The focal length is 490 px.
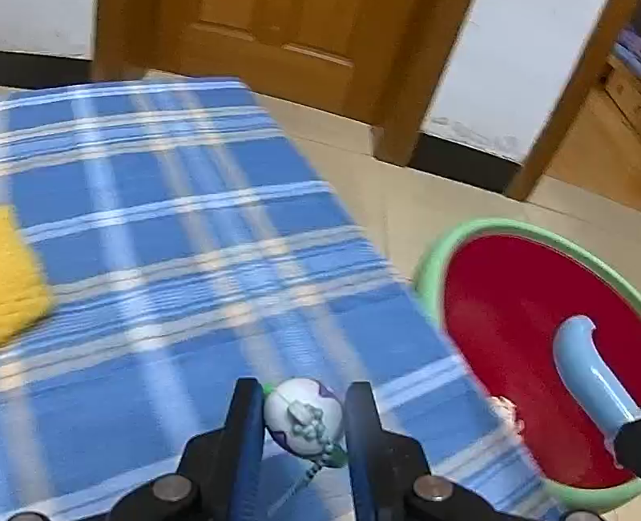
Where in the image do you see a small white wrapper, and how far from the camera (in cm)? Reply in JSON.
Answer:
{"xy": [306, 417], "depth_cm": 11.5}

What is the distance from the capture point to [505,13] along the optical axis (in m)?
1.11

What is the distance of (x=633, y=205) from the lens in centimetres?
185.6

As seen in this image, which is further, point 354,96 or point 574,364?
point 354,96

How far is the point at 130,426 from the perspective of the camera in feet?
0.59

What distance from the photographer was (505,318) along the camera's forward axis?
45.8cm

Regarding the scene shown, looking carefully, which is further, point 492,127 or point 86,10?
point 492,127

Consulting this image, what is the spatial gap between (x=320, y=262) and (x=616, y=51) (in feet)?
13.30

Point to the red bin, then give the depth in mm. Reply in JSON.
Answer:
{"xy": [485, 300], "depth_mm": 440}

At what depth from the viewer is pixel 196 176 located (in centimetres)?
30.4

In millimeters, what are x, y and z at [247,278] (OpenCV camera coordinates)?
(-38, 9, 254)

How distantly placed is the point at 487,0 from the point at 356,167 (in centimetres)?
60.0

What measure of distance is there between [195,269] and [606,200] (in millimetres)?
1988

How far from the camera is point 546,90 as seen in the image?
125.6 centimetres

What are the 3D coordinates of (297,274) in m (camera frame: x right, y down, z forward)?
(-0.012, 0.008, 0.265)

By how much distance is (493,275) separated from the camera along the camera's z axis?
41.3cm

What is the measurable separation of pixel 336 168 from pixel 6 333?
4.008 feet

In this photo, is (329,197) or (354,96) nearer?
(329,197)

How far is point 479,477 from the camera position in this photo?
0.20 metres

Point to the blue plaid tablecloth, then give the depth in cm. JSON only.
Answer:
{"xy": [124, 236], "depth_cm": 25.1}
